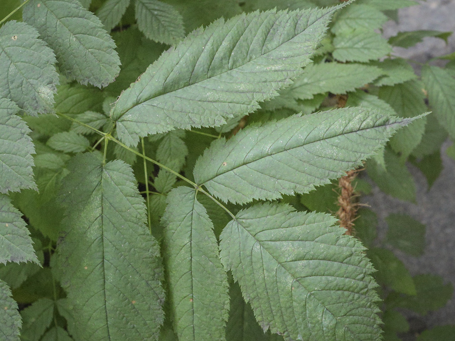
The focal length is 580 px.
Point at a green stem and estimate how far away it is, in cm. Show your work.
Location: (149, 159)
Edge pixels: (57, 112), (235, 216)
Apparent size = √((235 - 57)² + (216 - 112)²) = 206 px
Physical size ≈ 9.1 cm
Distance = focal length · physical size / apparent size = 580 · 9.1 / 206 = 25.6 cm
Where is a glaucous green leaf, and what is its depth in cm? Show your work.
Location: (219, 72)
Edge pixels: (118, 122), (337, 7)
Apparent size = √((337 - 118)² + (122 - 7)²) = 247 px
Physical size ≈ 10.4 cm
Distance = focal length · physical size / apparent size = 580 · 10.4 / 247 = 24.4 cm
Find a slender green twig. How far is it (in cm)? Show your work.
Location: (146, 184)
Edge pixels: (142, 138), (150, 232)
Apparent size = √((150 - 142)² + (232 - 138)²) = 94 px
Physical size ≈ 4.5 cm
Distance = focal length · physical size / apparent size = 580 · 4.5 / 94 = 27.8 cm
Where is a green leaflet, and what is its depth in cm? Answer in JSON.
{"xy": [110, 265], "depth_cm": 24.5}
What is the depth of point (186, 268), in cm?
24.6
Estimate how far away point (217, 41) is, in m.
0.24
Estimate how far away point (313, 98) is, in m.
0.30
